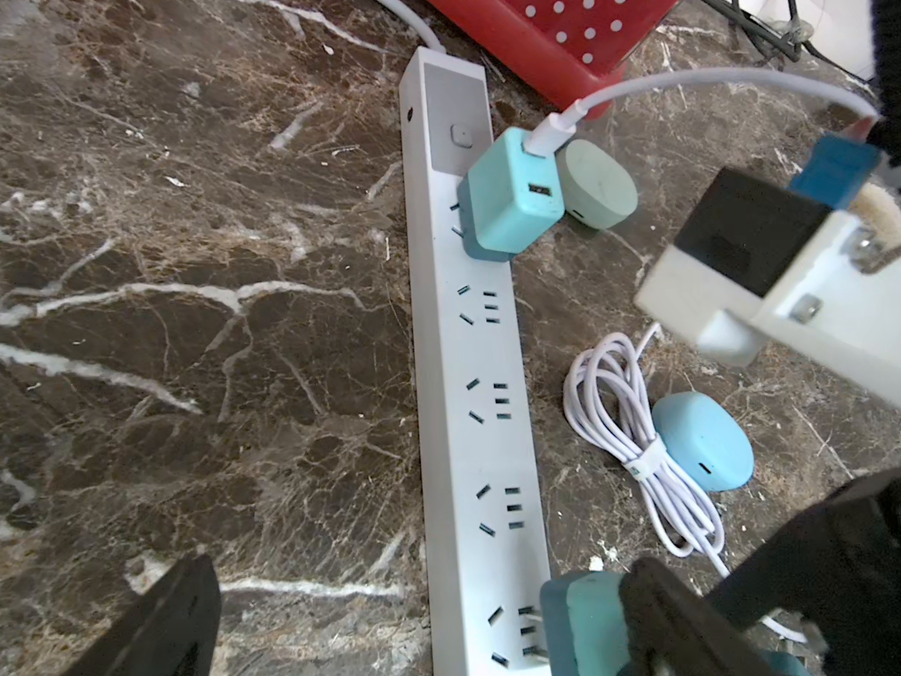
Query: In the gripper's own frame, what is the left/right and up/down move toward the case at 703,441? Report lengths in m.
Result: right: 0.16m; down: 0.09m
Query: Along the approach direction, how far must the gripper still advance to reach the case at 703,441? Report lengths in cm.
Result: 15cm
